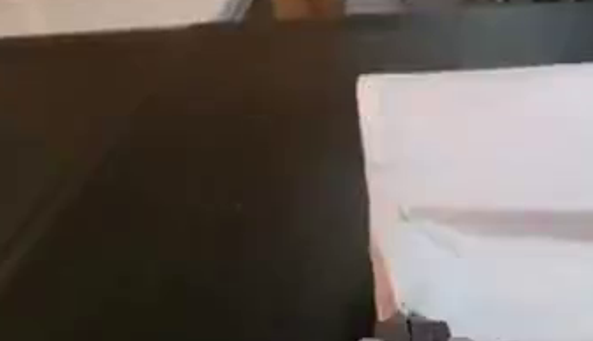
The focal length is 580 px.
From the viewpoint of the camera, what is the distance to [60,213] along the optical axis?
0.414m

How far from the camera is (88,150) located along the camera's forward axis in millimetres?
485

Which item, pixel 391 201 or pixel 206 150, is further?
pixel 206 150

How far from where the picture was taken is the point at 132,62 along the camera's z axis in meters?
0.642

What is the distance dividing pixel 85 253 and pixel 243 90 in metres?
0.230

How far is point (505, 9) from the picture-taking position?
25.82 inches

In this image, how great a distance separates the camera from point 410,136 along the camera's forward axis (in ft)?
1.392

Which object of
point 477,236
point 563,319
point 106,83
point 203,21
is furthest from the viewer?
point 203,21

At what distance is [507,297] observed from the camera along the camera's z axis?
0.894 ft

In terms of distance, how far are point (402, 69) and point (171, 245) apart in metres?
0.290

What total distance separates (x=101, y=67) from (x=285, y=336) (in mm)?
441

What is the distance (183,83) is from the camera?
57.6cm

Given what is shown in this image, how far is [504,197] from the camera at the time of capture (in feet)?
1.132

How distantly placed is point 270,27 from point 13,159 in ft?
1.035

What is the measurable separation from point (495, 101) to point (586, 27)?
0.701 ft

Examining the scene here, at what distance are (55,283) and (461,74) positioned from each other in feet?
1.175

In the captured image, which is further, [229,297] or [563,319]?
[229,297]

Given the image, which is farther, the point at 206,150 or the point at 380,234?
the point at 206,150

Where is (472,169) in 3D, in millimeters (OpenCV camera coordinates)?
(118, -1, 377)

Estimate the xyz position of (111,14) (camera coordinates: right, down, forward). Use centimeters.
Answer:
(-24.0, -20.6, 81.8)

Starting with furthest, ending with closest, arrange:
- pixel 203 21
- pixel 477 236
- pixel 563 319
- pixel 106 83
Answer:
pixel 203 21 → pixel 106 83 → pixel 477 236 → pixel 563 319

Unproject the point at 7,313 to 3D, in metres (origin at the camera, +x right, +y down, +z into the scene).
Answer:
(-0.154, 0.078, 0.336)

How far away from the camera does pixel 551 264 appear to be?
291 millimetres
